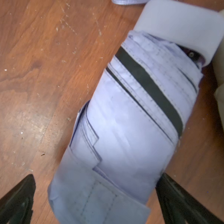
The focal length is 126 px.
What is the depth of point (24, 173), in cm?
12.1
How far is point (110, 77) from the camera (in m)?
0.078
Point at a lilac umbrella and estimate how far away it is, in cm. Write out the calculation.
Position in the image: (128, 116)
Opposite edges: (91, 98), (180, 135)
Size in the image = sqrt((180 - 91)^2 + (135 - 98)^2) = 96 px
Actual size ≈ 5.8 cm
Distance from the camera = focal length * actual size / size in the image = 126 * 5.8 / 96 = 7.6 cm
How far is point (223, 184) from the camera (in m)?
0.113
